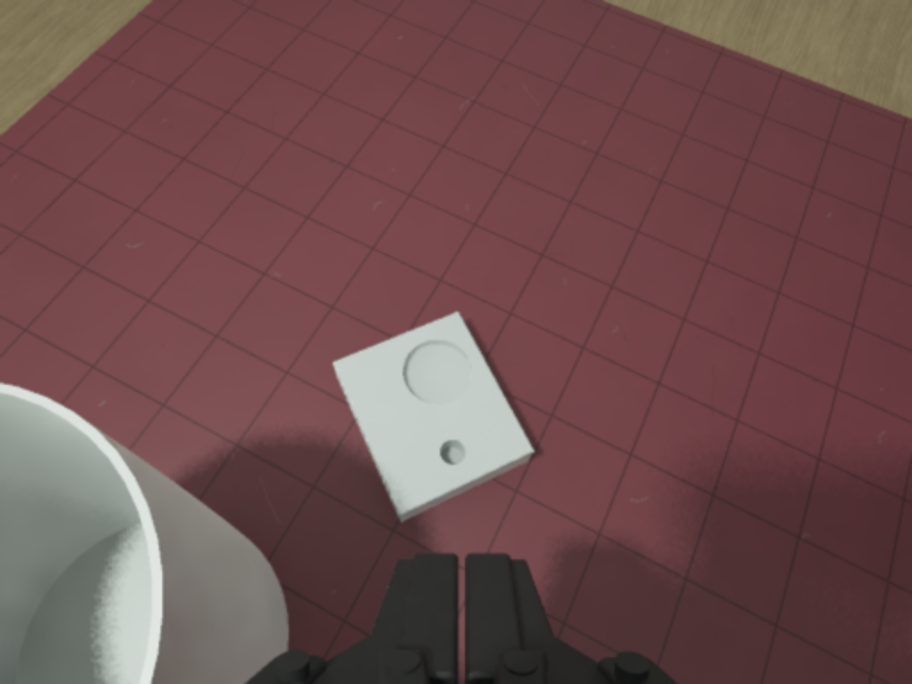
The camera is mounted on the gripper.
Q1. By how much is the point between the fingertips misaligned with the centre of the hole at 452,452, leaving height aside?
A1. ~2.2 inches

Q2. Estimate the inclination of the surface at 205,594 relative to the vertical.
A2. ~0 deg

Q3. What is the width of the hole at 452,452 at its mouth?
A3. ~0.4 inches

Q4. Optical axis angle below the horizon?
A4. ~64 deg

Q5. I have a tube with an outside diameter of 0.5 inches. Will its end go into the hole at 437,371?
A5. Yes

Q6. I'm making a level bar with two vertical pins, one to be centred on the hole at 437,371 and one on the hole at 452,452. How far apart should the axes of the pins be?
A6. ~1.3 inches

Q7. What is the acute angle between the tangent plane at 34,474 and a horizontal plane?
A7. ~89 deg

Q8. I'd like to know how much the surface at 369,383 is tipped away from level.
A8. ~0 deg

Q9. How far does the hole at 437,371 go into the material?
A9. ~0.2 inches

